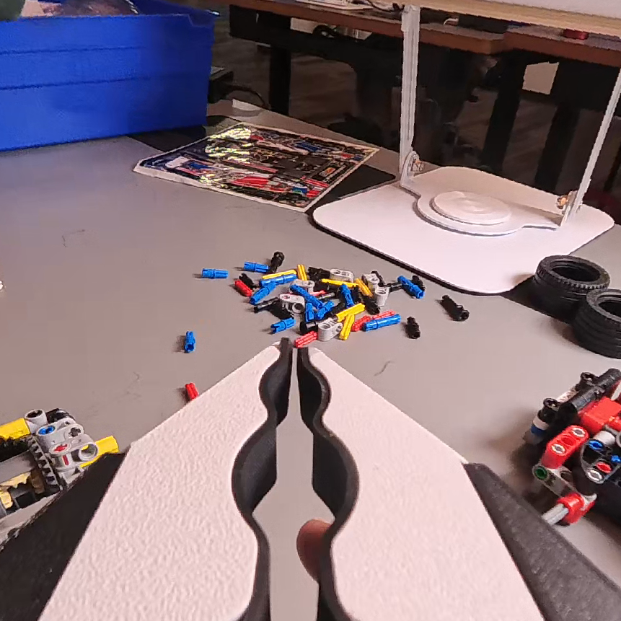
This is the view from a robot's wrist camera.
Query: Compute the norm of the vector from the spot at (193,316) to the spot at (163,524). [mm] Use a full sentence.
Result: Going straight from the spot at (193,316) to the spot at (163,524) covers 258 millimetres.
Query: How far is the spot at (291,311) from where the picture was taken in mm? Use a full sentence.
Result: The camera sees the spot at (291,311) at a depth of 338 millimetres.
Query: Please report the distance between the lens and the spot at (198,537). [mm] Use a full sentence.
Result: The spot at (198,537) is at a depth of 76 millimetres.
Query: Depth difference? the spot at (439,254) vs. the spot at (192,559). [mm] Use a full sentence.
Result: From the camera, the spot at (439,254) is more distant than the spot at (192,559) by 349 millimetres.
